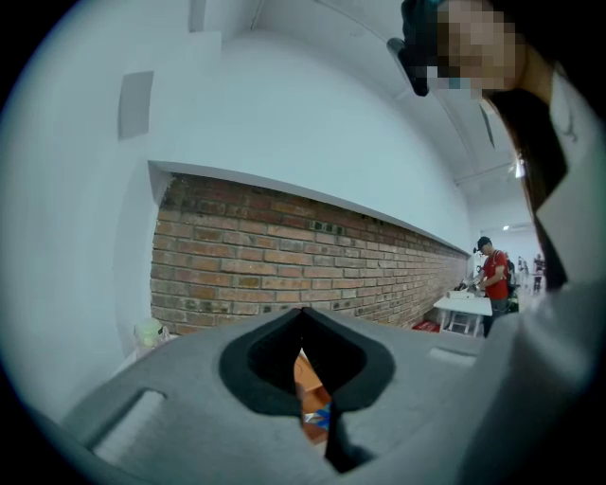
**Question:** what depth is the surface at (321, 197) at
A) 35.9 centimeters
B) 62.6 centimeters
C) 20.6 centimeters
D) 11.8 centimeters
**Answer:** B) 62.6 centimeters

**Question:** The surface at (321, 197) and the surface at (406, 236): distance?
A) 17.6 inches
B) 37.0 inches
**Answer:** B) 37.0 inches

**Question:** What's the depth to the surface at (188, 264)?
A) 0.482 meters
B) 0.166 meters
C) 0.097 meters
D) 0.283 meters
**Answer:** A) 0.482 meters

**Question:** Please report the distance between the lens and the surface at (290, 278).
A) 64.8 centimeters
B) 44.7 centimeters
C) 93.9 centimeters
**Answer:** A) 64.8 centimeters

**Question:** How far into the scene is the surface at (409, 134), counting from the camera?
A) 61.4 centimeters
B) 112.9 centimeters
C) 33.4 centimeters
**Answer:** B) 112.9 centimeters

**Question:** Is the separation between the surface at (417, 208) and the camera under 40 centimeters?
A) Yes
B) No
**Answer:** B) No

